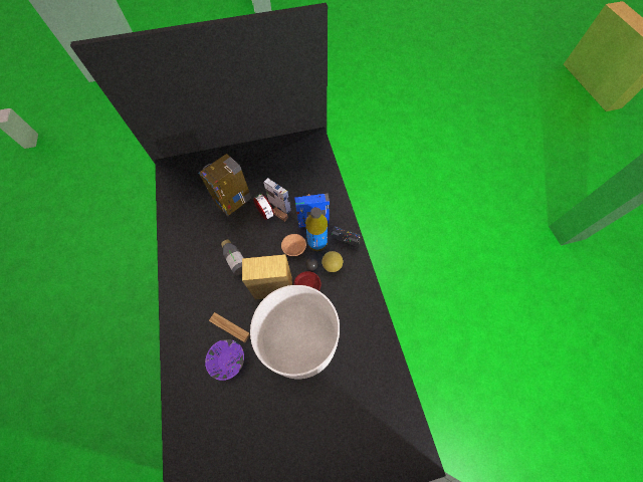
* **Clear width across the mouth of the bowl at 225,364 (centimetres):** 10 centimeters
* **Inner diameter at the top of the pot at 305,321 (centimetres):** 22 centimeters
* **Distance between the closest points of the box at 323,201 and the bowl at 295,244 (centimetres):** 4 centimeters
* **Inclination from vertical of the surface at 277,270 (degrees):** 90 degrees
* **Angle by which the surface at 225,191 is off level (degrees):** 90 degrees
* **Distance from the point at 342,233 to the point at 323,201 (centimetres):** 13 centimeters
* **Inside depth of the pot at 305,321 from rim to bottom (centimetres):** 15 centimeters
